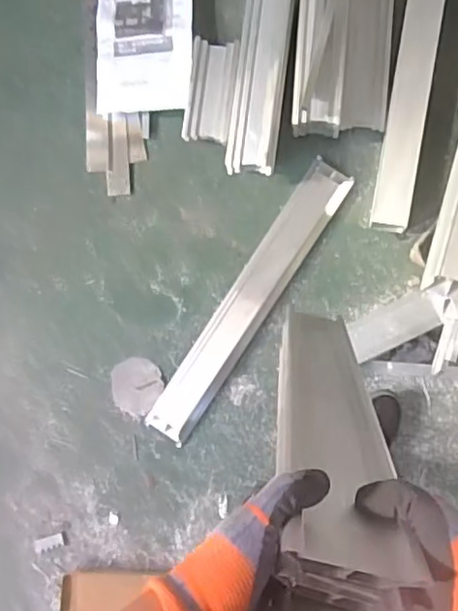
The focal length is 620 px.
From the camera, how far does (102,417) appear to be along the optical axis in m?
1.366

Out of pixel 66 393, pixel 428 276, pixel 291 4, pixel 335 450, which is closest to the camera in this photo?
pixel 335 450

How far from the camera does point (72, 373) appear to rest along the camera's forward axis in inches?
54.87

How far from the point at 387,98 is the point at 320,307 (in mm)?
468

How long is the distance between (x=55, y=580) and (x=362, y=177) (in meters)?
1.106

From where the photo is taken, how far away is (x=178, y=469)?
4.398ft

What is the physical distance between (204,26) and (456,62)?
0.555m

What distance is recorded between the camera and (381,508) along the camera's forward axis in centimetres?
42.1

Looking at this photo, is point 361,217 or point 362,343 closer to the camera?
point 362,343

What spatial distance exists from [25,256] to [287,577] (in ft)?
3.988

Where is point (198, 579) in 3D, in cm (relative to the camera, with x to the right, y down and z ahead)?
(-1.8, 16.5, 36.5)

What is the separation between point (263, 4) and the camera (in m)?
1.288

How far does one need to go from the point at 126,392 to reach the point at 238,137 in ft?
1.954

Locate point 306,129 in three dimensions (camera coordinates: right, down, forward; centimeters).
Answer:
(16.8, -37.9, 135.7)

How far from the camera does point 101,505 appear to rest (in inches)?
53.41

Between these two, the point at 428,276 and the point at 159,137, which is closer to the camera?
the point at 428,276

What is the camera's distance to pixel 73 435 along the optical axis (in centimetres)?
137.3

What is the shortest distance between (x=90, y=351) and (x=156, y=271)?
9.19 inches

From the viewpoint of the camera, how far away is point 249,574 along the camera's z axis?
36.7cm

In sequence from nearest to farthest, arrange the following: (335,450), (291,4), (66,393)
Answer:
(335,450) → (291,4) → (66,393)

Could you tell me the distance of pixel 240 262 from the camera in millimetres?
1364

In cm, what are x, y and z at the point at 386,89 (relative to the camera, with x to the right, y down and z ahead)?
(33.7, -45.9, 133.8)
